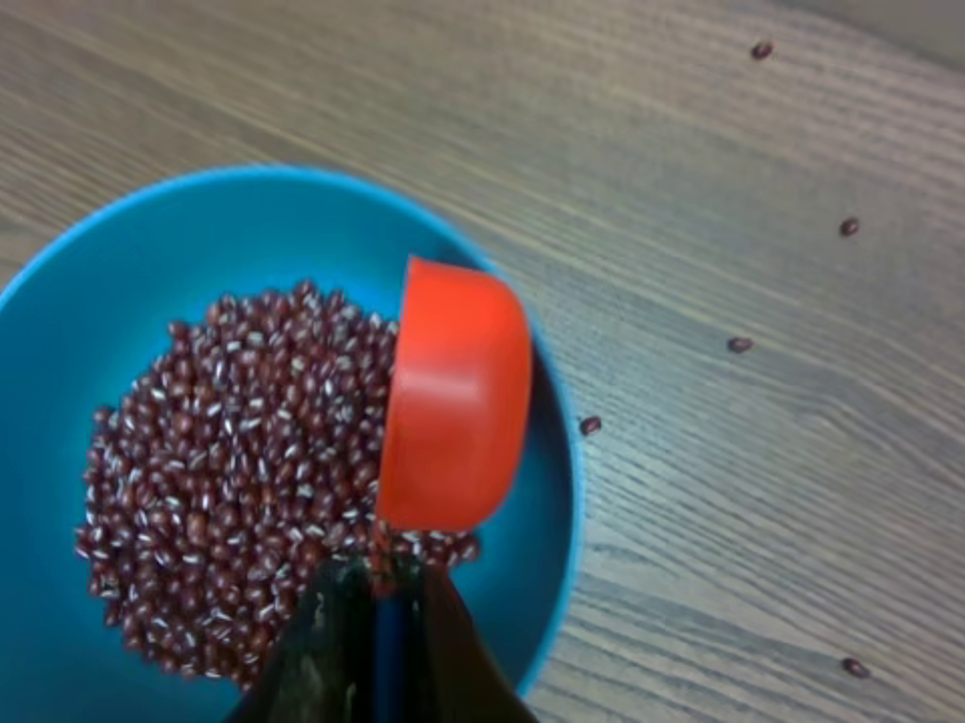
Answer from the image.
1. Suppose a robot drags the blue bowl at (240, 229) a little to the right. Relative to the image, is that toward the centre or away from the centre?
Toward the centre.
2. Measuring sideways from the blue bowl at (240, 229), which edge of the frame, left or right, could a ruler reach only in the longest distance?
Right.
